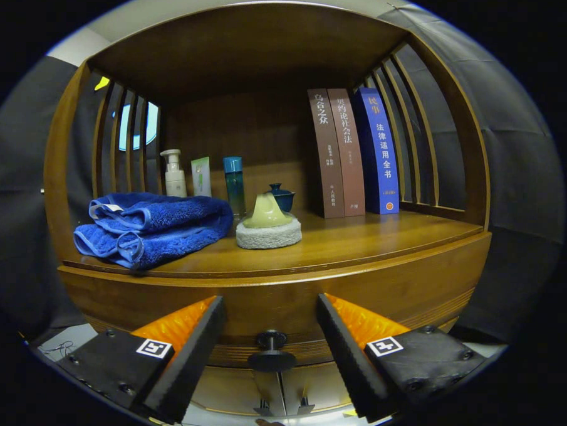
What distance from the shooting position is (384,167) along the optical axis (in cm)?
30.1

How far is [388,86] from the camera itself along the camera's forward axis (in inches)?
11.59

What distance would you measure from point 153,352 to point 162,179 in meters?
0.49

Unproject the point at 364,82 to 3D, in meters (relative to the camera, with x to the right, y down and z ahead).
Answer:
(0.200, -0.358, 0.366)

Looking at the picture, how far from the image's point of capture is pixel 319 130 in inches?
12.11

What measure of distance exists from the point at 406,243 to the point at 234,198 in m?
0.33

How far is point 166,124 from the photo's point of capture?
1.459ft

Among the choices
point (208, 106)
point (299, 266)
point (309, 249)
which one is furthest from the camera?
point (208, 106)

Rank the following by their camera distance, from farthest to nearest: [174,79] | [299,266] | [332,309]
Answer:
[174,79], [299,266], [332,309]

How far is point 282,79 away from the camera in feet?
1.28

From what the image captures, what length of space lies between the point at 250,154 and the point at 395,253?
41.7 centimetres

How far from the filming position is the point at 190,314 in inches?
4.06

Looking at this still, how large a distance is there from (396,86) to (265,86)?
313 millimetres

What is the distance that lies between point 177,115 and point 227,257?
0.50 m

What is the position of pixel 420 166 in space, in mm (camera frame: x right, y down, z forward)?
(232, -90, 283)

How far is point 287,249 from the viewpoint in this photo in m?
0.19

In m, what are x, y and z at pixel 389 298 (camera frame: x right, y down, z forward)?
(0.088, 0.079, 0.138)

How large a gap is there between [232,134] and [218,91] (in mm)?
145

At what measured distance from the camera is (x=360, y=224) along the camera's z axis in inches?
10.29

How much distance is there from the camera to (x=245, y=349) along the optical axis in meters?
0.13

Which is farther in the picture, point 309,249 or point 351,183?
point 351,183

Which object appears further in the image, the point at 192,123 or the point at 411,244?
the point at 192,123

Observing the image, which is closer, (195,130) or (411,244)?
(411,244)
